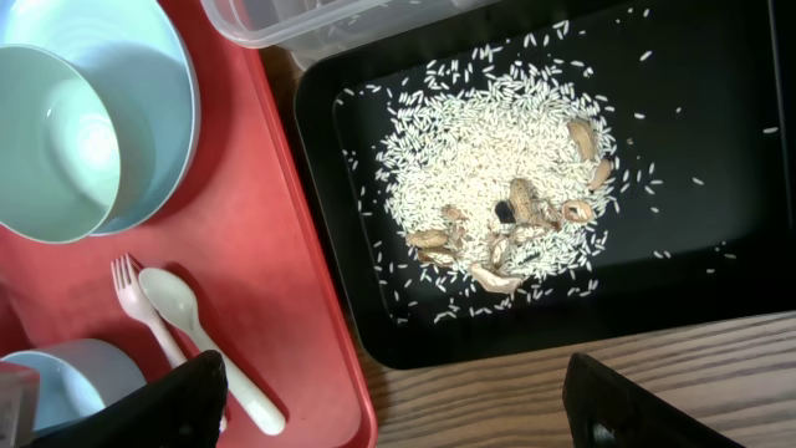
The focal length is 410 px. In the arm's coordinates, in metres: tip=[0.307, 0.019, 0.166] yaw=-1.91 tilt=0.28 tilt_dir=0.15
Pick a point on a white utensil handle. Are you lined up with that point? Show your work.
White utensil handle: pixel (261, 410)
Going straight down, the gripper lands at: (431, 231)
Gap right in the picture: about -0.125 m
Gap up in the picture: about -0.142 m
Picture right, in the arm's axes = (cos(yaw), sin(yaw)) = (cos(-1.91), sin(-1.91)) = (-0.333, -0.943)
Picture up, in the arm's axes = (-sin(yaw), cos(yaw)) = (0.943, -0.333)
Move = gap right * picture right + gap up * picture up = -0.125 * (-0.333, -0.943) + (-0.142) * (0.943, -0.333) = (-0.092, 0.165) m
Target = tip + move = (0.307, 0.019) + (-0.092, 0.165) = (0.215, 0.184) m
Length of the move = sqrt((-0.092)^2 + 0.165^2) = 0.189 m
Lined up (within 0.02 m)? 0.189 >= 0.02, so no
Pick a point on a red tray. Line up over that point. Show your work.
Red tray: pixel (230, 235)
Going straight down, the gripper lands at: (431, 231)
Gap right in the picture: about -0.143 m
Gap up in the picture: about -0.009 m
Picture right, in the arm's axes = (cos(yaw), sin(yaw)) = (cos(-1.91), sin(-1.91)) = (-0.333, -0.943)
Picture up, in the arm's axes = (-sin(yaw), cos(yaw)) = (0.943, -0.333)
Move = gap right * picture right + gap up * picture up = -0.143 * (-0.333, -0.943) + (-0.009) * (0.943, -0.333) = (0.039, 0.138) m
Target = tip + move = (0.307, 0.019) + (0.039, 0.138) = (0.346, 0.157) m
Length of the move = sqrt(0.039^2 + 0.138^2) = 0.143 m
Lined up to begin with (within 0.02 m)? 0.143 >= 0.02, so no
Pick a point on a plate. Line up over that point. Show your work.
Plate: pixel (115, 36)
Going straight down, the gripper lands at: (431, 231)
Gap right in the picture: about -0.214 m
Gap up in the picture: about 0.127 m
Picture right, in the arm's axes = (cos(yaw), sin(yaw)) = (cos(-1.91), sin(-1.91)) = (-0.333, -0.943)
Picture up, in the arm's axes = (-sin(yaw), cos(yaw)) = (0.943, -0.333)
Move = gap right * picture right + gap up * picture up = -0.214 * (-0.333, -0.943) + 0.127 * (0.943, -0.333) = (0.191, 0.160) m
Target = tip + move = (0.307, 0.019) + (0.191, 0.160) = (0.498, 0.179) m
Length of the move = sqrt(0.191^2 + 0.160^2) = 0.249 m
Lined up to begin with (within 0.02 m)? 0.249 >= 0.02, so no
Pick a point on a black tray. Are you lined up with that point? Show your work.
Black tray: pixel (712, 74)
Going straight down, the gripper lands at: (431, 231)
Gap right in the picture: about 0.154 m
Gap up in the picture: about 0.093 m
Picture right, in the arm's axes = (cos(yaw), sin(yaw)) = (cos(-1.91), sin(-1.91)) = (-0.333, -0.943)
Picture up, in the arm's axes = (-sin(yaw), cos(yaw)) = (0.943, -0.333)
Move = gap right * picture right + gap up * picture up = 0.154 * (-0.333, -0.943) + 0.093 * (0.943, -0.333) = (0.036, -0.176) m
Target = tip + move = (0.307, 0.019) + (0.036, -0.176) = (0.343, -0.157) m
Length of the move = sqrt(0.036^2 + (-0.176)^2) = 0.180 m
Lined up (within 0.02 m)? 0.180 >= 0.02, so no
